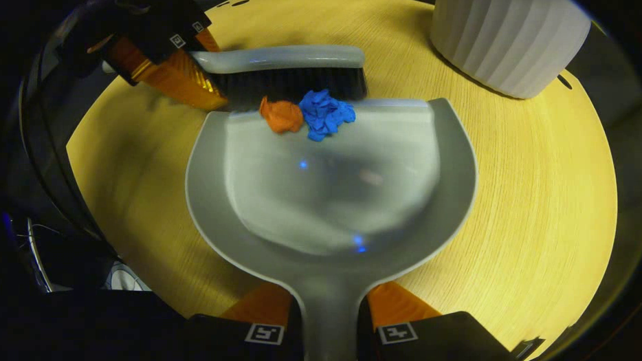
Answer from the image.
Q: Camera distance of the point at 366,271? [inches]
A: 4.6 inches.
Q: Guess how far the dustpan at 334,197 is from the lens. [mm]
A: 153 millimeters.
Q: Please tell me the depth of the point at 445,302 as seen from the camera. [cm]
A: 11.6 centimeters.
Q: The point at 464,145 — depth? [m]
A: 0.123 meters.
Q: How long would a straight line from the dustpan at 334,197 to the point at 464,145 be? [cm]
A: 10.0 centimeters.
